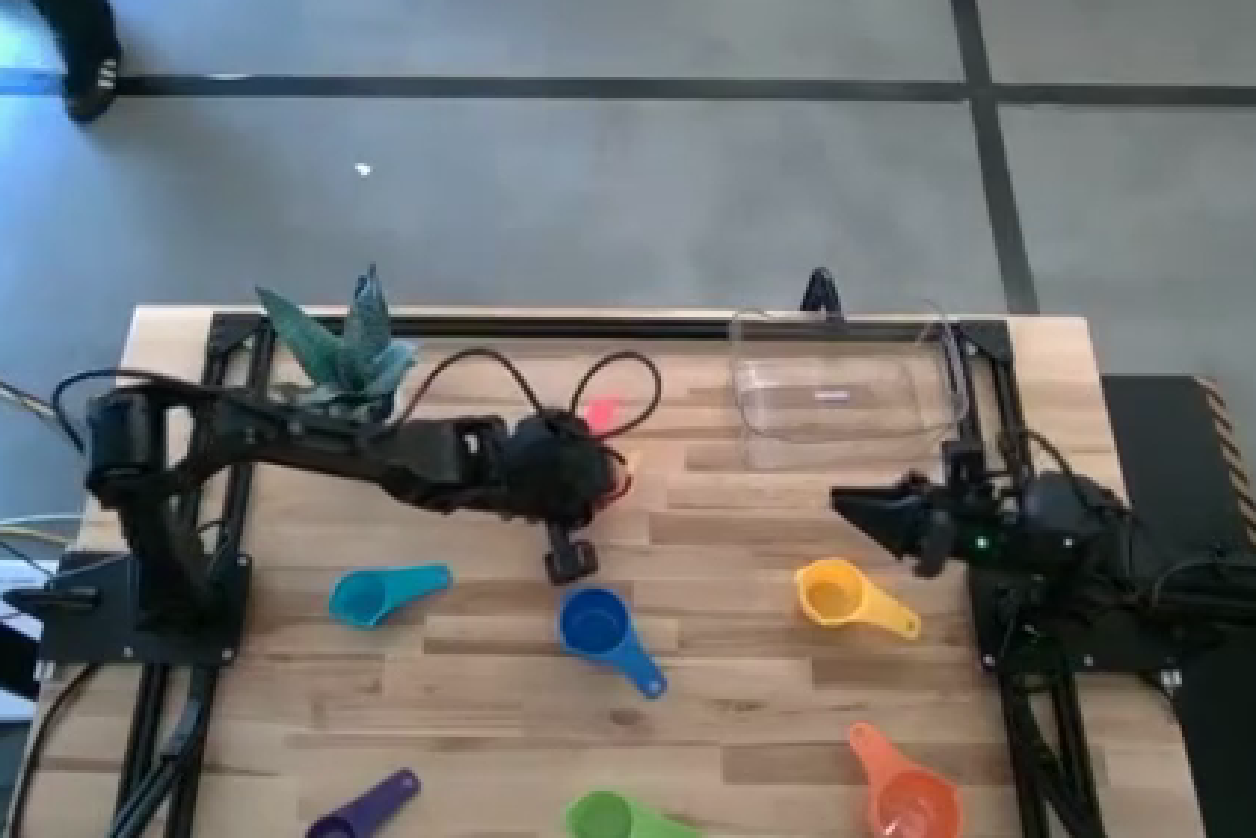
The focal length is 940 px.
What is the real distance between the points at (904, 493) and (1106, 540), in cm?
17.7
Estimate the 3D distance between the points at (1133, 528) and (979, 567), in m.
0.14
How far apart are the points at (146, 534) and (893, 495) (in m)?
0.68
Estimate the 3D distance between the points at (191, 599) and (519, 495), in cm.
34.3
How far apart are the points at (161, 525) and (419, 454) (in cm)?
22.7
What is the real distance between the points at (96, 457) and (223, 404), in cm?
9.7
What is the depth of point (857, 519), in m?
0.87
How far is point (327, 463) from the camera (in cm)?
76.3
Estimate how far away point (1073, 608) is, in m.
0.90
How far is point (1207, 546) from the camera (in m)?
0.84
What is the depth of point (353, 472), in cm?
78.5
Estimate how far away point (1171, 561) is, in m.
0.84
